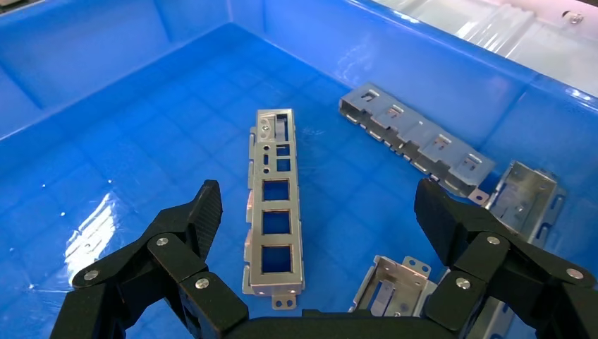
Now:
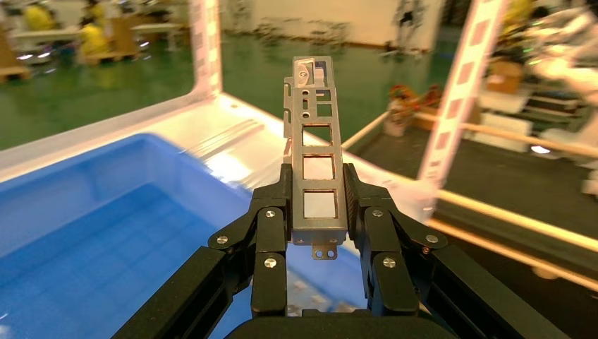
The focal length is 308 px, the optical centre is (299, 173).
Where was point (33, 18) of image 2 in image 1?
out of view
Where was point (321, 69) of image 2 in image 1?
moved
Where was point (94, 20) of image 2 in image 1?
out of view
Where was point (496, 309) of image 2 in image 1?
on the gripper
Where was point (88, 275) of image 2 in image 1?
[178, 138]
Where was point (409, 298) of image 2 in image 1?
on the gripper
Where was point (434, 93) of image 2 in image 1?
out of view
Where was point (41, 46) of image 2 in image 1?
out of view
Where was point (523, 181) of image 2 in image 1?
out of view
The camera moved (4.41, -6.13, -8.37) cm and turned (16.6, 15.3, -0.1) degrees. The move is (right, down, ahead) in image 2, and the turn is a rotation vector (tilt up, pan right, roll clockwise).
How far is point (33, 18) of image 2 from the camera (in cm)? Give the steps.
Match in image 1: out of view, so can't triangulate
Estimated depth ≈ 344.7 cm
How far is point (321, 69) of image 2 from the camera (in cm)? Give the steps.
Match in image 1: it moved, so can't triangulate
Estimated depth ≈ 20.8 cm
